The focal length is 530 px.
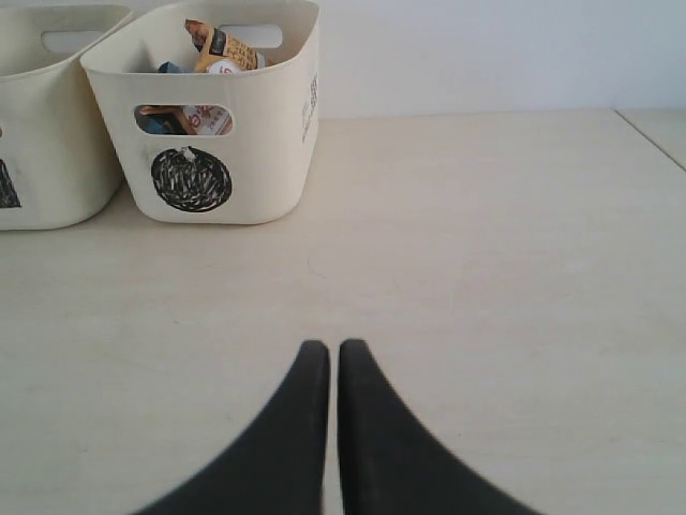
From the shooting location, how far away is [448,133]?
62.7 cm

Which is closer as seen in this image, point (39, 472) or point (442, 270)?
point (39, 472)

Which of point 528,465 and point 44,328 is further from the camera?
point 44,328

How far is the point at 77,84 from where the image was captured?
0.45 meters

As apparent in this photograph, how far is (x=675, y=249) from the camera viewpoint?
0.43 metres

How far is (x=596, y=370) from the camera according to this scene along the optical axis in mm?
333

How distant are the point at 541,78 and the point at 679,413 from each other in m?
0.45

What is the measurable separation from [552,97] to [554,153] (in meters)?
0.12

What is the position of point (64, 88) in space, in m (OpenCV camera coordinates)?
(-0.225, -0.119, 0.433)

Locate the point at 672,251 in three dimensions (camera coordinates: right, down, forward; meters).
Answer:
(0.266, 0.013, 0.429)

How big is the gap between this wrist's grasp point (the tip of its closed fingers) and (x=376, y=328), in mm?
250

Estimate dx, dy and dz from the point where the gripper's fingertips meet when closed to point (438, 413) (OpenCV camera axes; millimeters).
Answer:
(57, 72, 190)

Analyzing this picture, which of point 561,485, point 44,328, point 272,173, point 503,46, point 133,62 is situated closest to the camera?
point 561,485

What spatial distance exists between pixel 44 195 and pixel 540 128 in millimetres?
528

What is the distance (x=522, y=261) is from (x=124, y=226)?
13.68 inches

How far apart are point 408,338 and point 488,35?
411 millimetres

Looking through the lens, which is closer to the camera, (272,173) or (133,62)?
(272,173)

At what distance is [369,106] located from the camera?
66.2 centimetres

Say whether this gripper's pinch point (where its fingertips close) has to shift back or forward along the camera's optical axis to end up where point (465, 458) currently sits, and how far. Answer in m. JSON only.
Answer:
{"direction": "forward", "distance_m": 0.167}

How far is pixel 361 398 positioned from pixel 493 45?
60.9cm

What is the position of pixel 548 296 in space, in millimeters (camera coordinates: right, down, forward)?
(152, 45, 390)

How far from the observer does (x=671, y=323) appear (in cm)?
36.5

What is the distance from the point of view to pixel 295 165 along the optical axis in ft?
1.54

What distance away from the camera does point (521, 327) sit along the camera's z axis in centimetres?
36.4

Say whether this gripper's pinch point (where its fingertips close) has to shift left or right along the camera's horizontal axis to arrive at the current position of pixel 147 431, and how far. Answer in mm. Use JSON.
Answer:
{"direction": "left", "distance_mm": 111}

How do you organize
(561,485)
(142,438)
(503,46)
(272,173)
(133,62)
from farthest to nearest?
(503,46) > (133,62) > (272,173) > (142,438) > (561,485)

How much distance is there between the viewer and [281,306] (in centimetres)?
38.8
